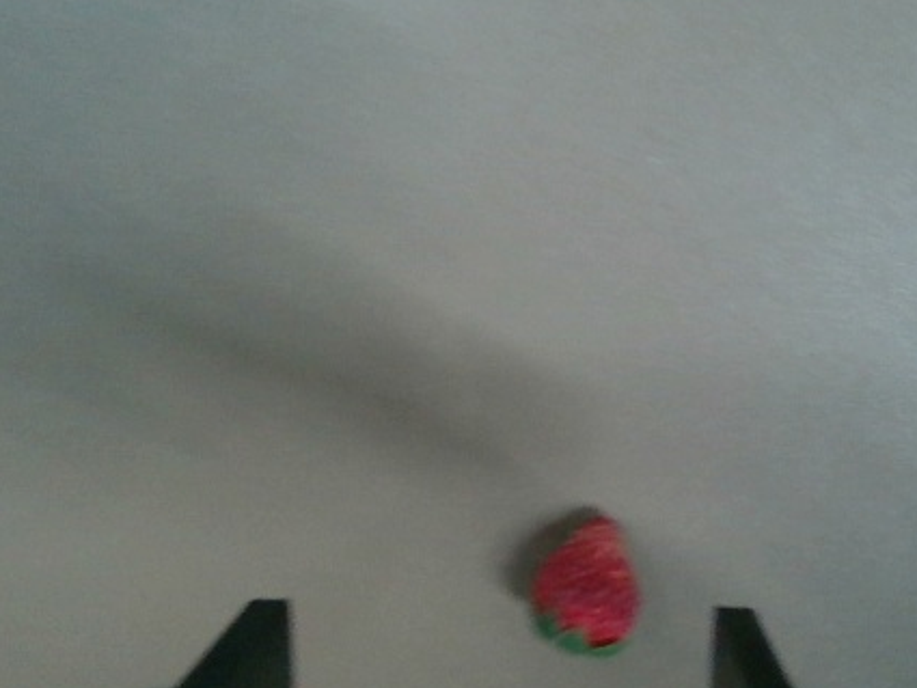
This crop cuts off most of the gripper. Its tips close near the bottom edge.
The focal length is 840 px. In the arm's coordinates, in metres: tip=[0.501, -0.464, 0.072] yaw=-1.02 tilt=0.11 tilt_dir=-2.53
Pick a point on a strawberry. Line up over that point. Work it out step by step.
Strawberry: at (583, 585)
Where the gripper would land: (516, 510)
Offset right in the picture ≈ 0.018 m
Offset up in the picture ≈ -0.015 m
Picture right, in the arm's axes = (cos(yaw), sin(yaw)) = (cos(-1.02), sin(-1.02)) = (0.523, -0.852)
Picture up, in the arm's axes = (-sin(yaw), cos(yaw)) = (0.852, 0.523)
Move = offset right · picture right + offset up · picture up = 0.018 · (0.523, -0.852) + (-0.015) · (0.852, 0.523) = (-0.003, -0.023) m
Goal = tip + move = (0.501, -0.464) + (-0.003, -0.023) = (0.498, -0.487) m
Length of the move = √((-0.003)² + (-0.023)²) = 0.023 m
Lined up to begin with (within 0.02 m)? 0.023 ≥ 0.02, so no
